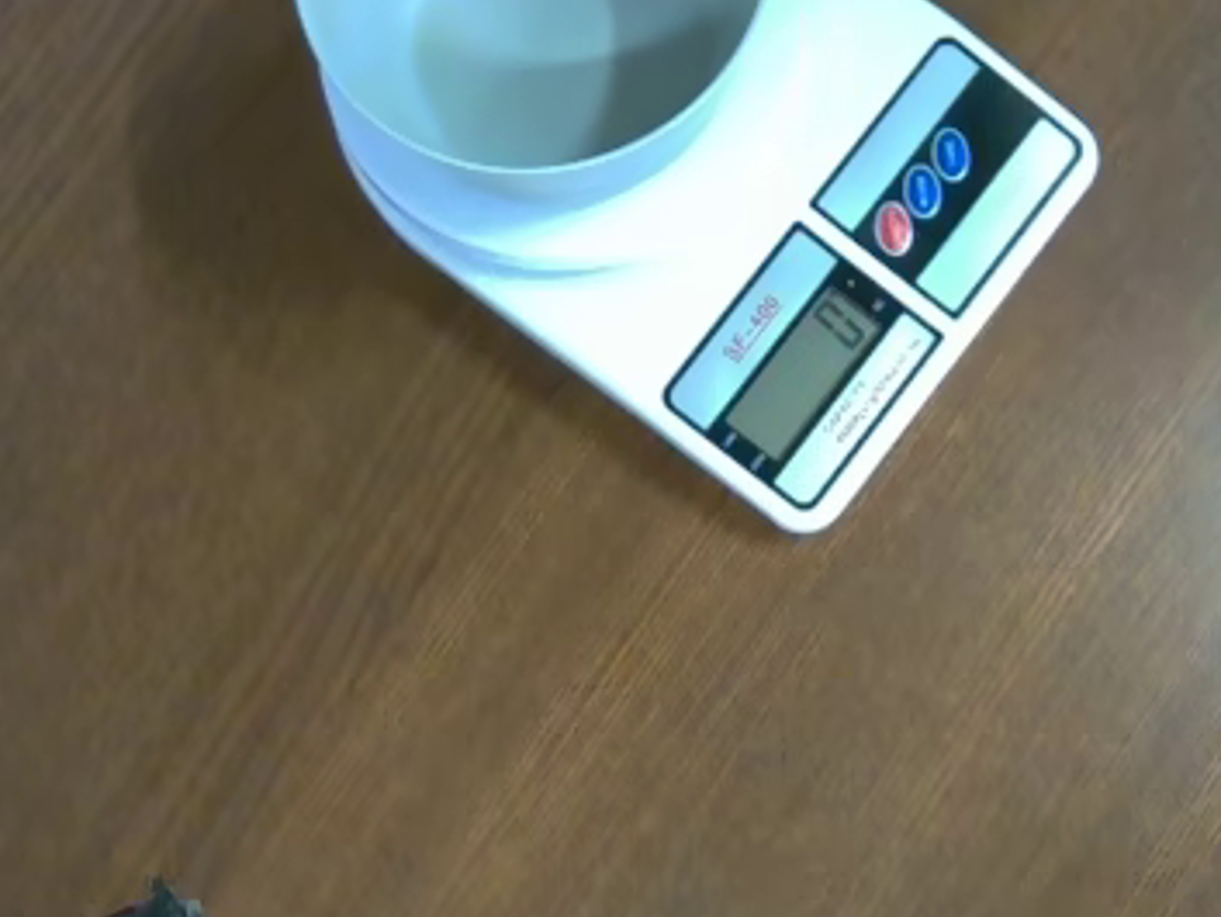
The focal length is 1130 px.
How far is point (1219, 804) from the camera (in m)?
0.334
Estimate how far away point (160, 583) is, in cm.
34.8
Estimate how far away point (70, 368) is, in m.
0.356
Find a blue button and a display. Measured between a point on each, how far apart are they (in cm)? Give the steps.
Blue button: pixel (956, 153), depth ≈ 33.6 cm
Display: pixel (831, 337), depth ≈ 33.2 cm
Difference across the image ≈ 6.8 cm
Depth difference = 33.6 − 33.2 = 0.4 cm
Straight-line distance = √(difference across the image² + depth difference²) = √(6.8² + 0.4²) = 6.8 cm
